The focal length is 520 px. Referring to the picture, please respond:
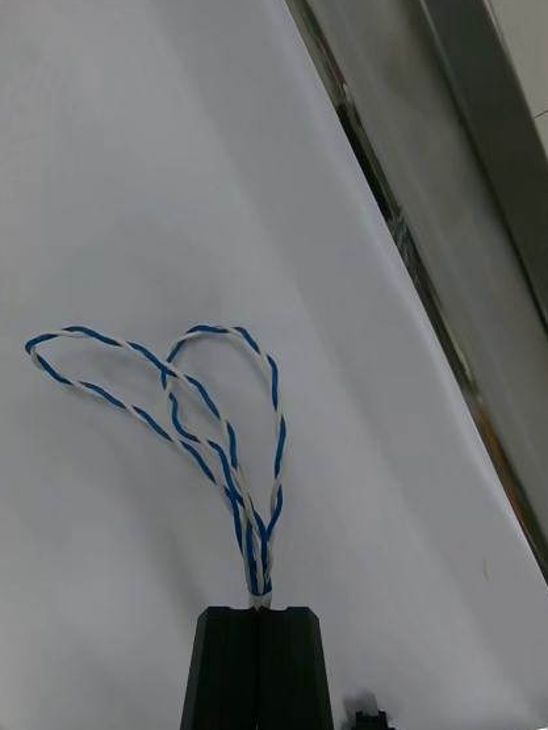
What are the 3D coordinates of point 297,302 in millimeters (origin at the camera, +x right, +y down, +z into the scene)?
(6, -15, 124)

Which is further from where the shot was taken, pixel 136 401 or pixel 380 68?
pixel 136 401

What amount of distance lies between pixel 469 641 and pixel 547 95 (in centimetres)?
14.4

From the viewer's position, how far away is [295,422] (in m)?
0.130

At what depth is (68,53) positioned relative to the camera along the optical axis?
110 mm

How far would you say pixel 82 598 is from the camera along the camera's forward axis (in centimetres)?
13.4

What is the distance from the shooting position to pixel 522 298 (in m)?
0.103

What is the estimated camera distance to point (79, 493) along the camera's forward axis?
129mm

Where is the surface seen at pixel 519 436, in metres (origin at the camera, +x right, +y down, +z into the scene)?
(0.059, 0.017, 0.124)

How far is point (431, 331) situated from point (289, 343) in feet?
0.115

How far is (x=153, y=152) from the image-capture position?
0.115 m

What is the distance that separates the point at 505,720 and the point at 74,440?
0.485 feet

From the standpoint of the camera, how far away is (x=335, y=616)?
0.463 ft

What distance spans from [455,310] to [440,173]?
32 millimetres

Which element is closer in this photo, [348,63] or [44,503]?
[348,63]

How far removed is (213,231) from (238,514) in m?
0.071

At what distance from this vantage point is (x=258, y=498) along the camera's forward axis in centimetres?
13.3

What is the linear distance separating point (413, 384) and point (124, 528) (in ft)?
0.269

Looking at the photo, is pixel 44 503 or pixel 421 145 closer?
pixel 421 145

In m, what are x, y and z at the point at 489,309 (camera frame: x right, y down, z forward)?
(0.046, -0.012, 0.112)

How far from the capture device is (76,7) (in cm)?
10.8
